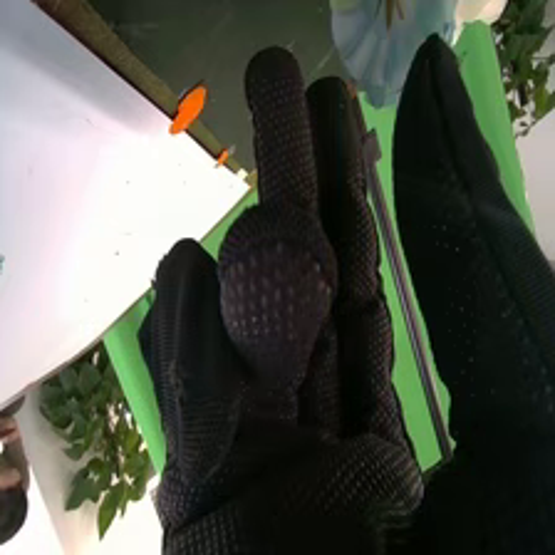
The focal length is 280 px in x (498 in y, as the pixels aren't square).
please estimate depth for pixel <268, 23>
Roughly is fine. Spell it out. Answer: twelve centimetres
Now find how far pixel <209, 73> is from pixel <268, 23>. Roughly is fine. Spell it out. Answer: three centimetres
dist pixel <75, 130> to pixel <130, 333>? Roughly is fine. Spell it out. Answer: one hundred forty-five centimetres
Need to know if pixel <90, 132> is further from the camera than pixel <209, 73>. True or false? Answer: false
Now find how far pixel <68, 291> is from pixel <303, 30>. Roughly is fine. Spell it out. Answer: eighteen centimetres
Which is nearer to the camera, would you say: pixel <68, 291> or pixel <75, 130>? Answer: pixel <75, 130>
